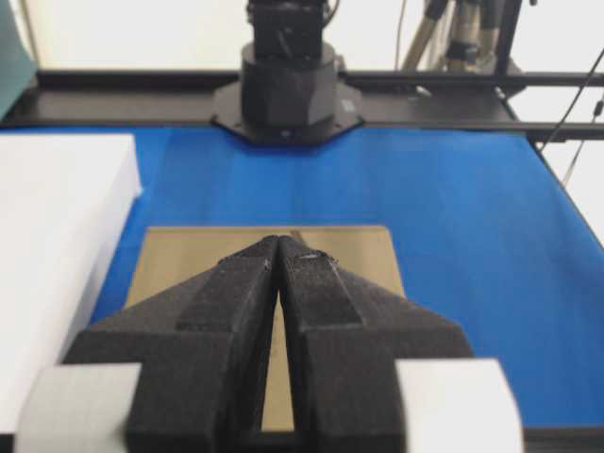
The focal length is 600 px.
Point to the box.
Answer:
(349,256)

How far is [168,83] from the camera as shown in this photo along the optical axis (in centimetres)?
70.4
